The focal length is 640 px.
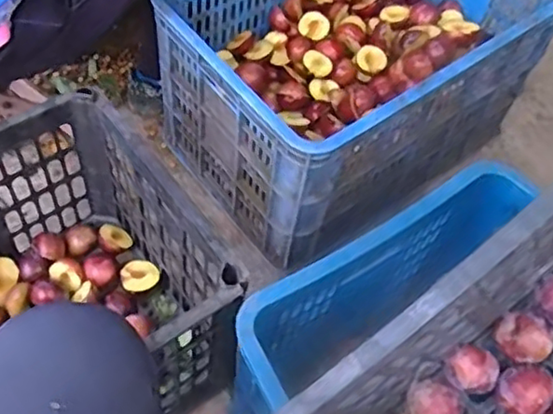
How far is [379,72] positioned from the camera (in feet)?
3.468

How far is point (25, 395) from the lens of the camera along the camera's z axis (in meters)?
0.426

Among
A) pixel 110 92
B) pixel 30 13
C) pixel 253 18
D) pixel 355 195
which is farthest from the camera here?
pixel 110 92

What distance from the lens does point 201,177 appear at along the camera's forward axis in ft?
3.320

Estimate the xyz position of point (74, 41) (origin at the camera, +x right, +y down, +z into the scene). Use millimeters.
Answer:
(-273, -224, 834)

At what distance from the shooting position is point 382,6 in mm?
1138

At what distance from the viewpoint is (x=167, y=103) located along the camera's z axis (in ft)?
3.408

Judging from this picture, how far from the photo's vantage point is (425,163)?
100.9 centimetres

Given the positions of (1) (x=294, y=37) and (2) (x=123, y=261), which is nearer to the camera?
(2) (x=123, y=261)

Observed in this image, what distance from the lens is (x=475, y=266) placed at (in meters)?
0.479

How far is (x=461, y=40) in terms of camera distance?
1.030 metres

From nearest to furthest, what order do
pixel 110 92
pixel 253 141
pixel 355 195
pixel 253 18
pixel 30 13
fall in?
pixel 30 13 < pixel 253 141 < pixel 355 195 < pixel 253 18 < pixel 110 92

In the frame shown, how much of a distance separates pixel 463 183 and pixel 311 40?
17.33 inches

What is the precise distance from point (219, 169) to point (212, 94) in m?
0.116

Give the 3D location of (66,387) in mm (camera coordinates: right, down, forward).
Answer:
(-142, 122, 432)

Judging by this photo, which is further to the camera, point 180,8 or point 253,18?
point 253,18

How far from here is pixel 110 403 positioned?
1.441ft

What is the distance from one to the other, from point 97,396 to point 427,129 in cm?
64.7

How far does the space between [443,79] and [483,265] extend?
39.6cm

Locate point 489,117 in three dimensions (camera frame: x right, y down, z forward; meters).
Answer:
(0.338, -0.146, 1.063)

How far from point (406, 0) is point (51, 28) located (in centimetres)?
64.9

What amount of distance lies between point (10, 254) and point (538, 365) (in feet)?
2.234
